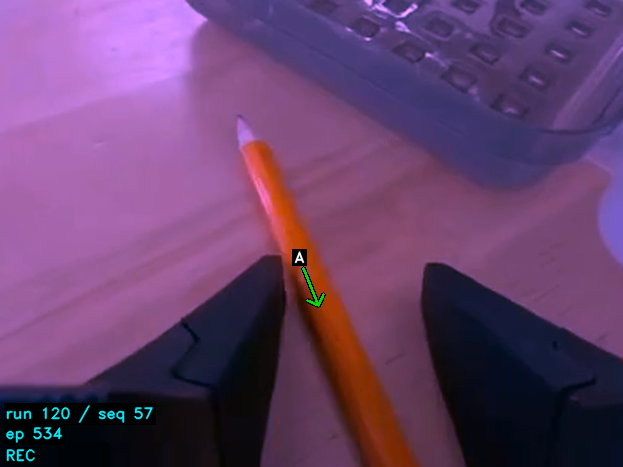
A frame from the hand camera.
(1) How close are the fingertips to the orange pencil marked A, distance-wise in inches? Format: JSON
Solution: {"estimate_in": 1.3}
